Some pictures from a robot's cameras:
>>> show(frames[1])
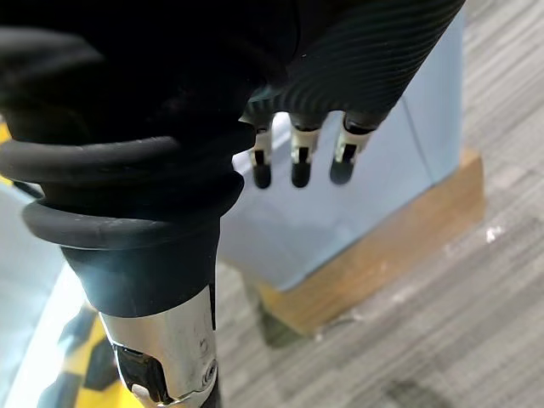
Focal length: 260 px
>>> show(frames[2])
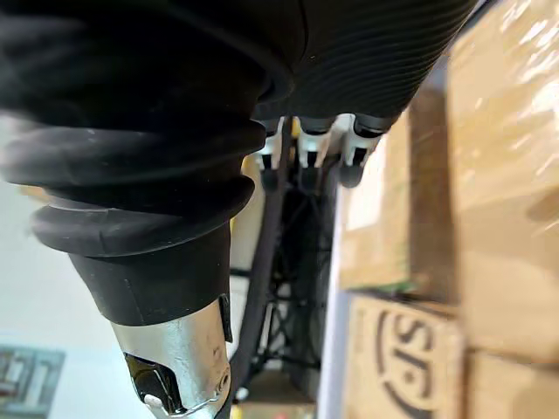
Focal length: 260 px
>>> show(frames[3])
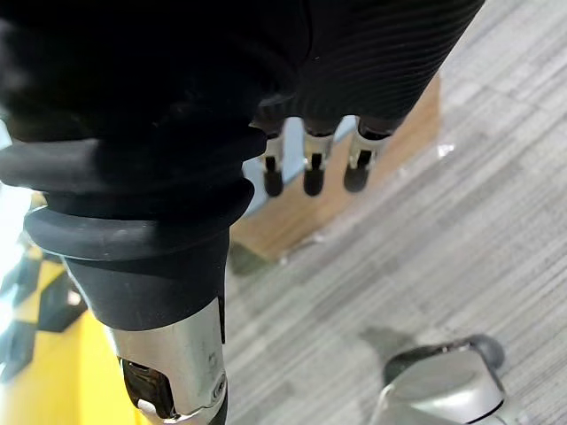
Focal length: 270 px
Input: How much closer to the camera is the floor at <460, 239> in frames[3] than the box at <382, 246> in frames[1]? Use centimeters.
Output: 9.3
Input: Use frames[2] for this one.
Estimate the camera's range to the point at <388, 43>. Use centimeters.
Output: 6.4
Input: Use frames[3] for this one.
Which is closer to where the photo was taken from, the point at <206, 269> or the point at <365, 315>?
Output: point at <206, 269>
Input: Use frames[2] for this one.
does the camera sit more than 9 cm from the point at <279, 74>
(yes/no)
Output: no
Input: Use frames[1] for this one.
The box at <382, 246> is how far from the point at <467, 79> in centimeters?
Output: 66.0
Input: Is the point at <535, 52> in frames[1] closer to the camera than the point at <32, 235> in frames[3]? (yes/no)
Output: no
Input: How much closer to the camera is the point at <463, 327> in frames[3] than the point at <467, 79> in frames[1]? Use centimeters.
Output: 34.6
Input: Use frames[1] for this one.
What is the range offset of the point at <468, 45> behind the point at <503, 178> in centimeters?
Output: 31.0
